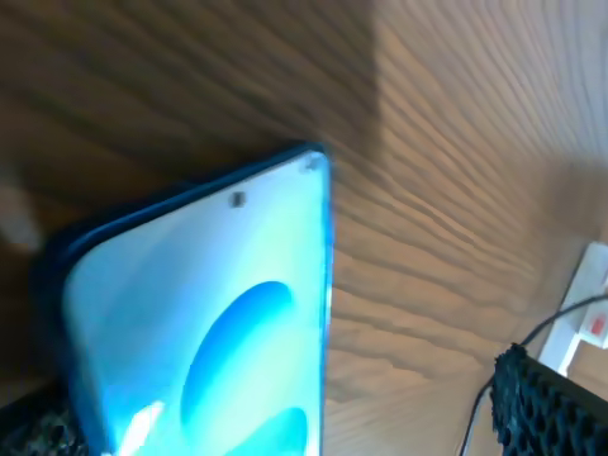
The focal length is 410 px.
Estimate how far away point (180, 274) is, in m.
0.085
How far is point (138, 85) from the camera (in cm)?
7.9
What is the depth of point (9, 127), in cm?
6.7
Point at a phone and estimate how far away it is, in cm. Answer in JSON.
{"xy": [183, 283], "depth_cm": 8.6}
